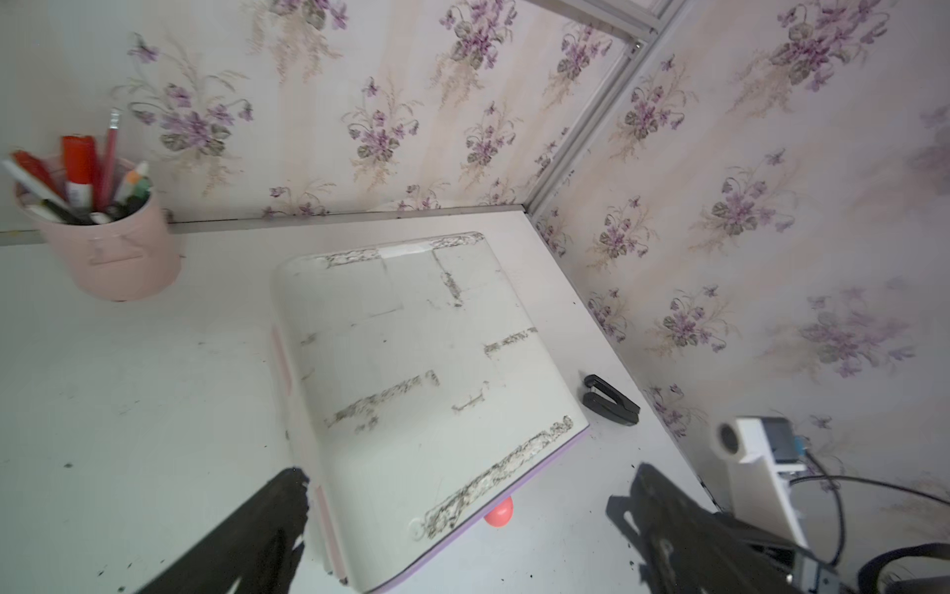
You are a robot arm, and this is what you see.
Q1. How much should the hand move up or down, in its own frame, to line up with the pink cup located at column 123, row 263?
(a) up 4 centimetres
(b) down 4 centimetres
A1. b

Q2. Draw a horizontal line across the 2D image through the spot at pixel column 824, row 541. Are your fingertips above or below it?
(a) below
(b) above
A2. b

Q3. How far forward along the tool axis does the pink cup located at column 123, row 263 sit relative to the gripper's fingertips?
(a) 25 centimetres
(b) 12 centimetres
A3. a

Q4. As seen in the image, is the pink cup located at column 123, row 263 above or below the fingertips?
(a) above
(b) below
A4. a

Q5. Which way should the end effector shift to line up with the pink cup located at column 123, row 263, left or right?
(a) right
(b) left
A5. b

